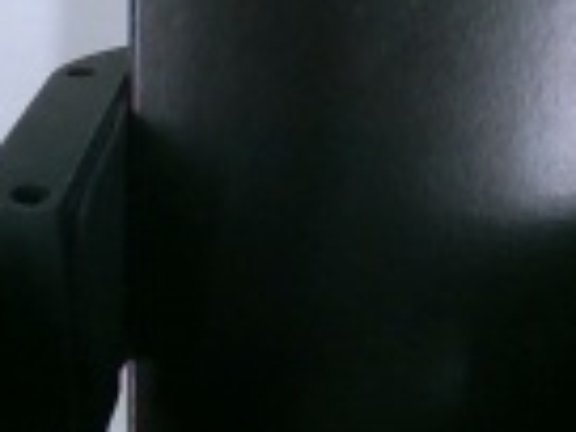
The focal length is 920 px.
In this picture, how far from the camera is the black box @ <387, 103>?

3.6 inches

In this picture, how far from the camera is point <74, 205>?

3.1 inches

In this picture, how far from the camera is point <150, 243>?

3.7 inches

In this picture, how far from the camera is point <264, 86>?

3.6 inches

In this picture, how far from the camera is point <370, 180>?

3.6 inches

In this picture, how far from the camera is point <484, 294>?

3.6 inches

